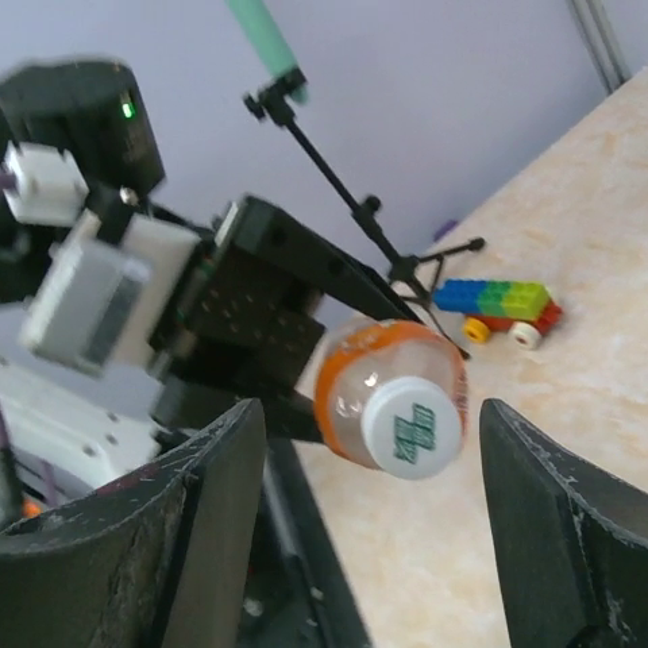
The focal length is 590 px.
(1) Were both items moved onto the same ray from the camera without changing their distances, which would be the occluded one, the toy brick car or the pale round plastic screw cap seen at column 411, row 417?
Solution: the toy brick car
(2) Nudging the toy brick car sideways with fingers on its left side in the camera's view: toward the gripper or away from the gripper?
Solution: away from the gripper
(3) If you covered the half of the photo that doesn't show the toy brick car, which half would stay visible, right or left?
Solution: right
(4) A rope from the camera is just long enough to reach the pale round plastic screw cap seen at column 411, row 417. Would it reach the toy brick car too?
Solution: no
